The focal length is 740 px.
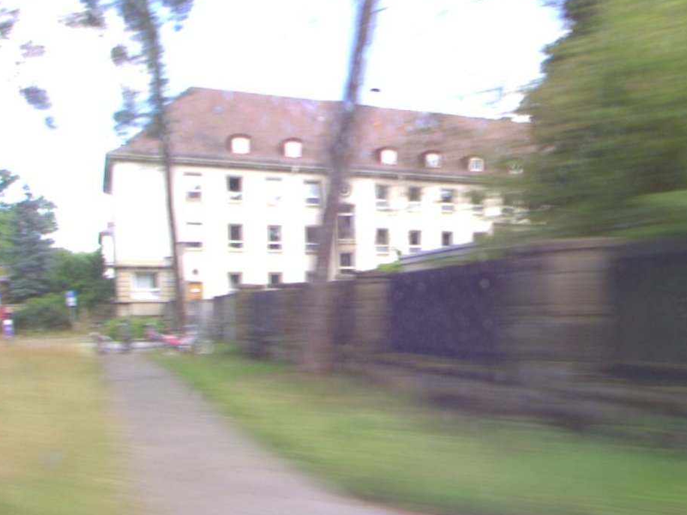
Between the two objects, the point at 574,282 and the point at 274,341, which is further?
the point at 274,341

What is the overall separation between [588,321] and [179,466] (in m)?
4.30

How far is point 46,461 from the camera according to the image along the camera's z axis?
4765mm

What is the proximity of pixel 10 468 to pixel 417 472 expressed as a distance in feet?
9.10

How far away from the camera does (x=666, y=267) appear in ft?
21.2

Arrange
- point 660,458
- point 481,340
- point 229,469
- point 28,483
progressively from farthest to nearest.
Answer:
point 481,340 → point 229,469 → point 660,458 → point 28,483

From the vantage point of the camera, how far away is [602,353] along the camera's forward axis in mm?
7252

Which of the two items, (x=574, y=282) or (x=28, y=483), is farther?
(x=574, y=282)

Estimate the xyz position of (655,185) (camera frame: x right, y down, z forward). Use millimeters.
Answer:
(4392, -988, 10124)

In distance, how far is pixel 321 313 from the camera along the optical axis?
13.6 metres

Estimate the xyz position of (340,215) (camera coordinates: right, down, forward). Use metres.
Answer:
(-0.03, -0.72, 13.89)

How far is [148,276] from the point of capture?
182 ft

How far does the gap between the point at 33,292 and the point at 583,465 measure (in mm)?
58248

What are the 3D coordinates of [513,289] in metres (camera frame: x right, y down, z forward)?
(1.98, 0.36, 8.41)

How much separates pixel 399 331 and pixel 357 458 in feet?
21.0

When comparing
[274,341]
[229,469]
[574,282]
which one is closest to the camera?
[229,469]

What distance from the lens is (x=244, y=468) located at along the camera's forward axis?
6710 millimetres

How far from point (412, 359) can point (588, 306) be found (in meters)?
4.36

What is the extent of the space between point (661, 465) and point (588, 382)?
6.83 ft

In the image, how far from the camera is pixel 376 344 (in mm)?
13166

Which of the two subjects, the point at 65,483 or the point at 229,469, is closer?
the point at 65,483

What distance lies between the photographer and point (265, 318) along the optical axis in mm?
22488

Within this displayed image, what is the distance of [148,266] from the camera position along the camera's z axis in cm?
5516
